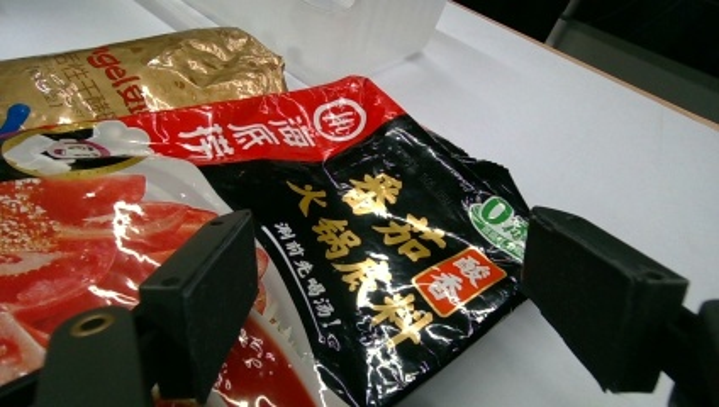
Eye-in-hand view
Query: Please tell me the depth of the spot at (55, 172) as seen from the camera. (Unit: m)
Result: 0.111 metres
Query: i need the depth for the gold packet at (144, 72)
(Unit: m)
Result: 0.172 metres
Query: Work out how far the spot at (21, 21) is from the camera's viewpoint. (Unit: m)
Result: 0.234 metres
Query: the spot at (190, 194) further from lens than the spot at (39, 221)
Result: yes
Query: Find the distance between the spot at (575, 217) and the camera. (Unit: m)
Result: 0.088 metres
